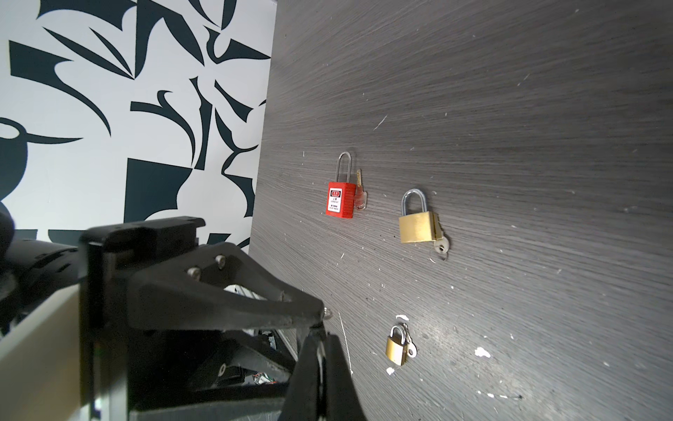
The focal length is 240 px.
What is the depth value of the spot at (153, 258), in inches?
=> approx. 4.6 in
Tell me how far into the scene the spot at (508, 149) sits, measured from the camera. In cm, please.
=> approx. 18.6 cm
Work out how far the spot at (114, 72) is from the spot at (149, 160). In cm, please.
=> approx. 18.2 cm
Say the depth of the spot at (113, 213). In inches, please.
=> approx. 22.1 in
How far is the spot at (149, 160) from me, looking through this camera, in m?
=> approx. 0.581 m
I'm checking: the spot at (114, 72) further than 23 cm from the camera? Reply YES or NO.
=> YES
